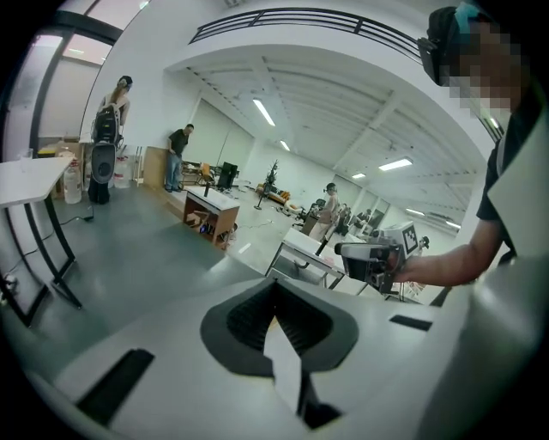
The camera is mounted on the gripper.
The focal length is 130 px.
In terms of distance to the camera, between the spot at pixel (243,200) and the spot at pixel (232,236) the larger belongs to the spot at pixel (243,200).
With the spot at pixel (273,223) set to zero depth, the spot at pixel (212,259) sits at -2.55 metres.
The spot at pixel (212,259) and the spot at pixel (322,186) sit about 4.70 metres from each other.
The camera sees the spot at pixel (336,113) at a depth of 1.94 metres.
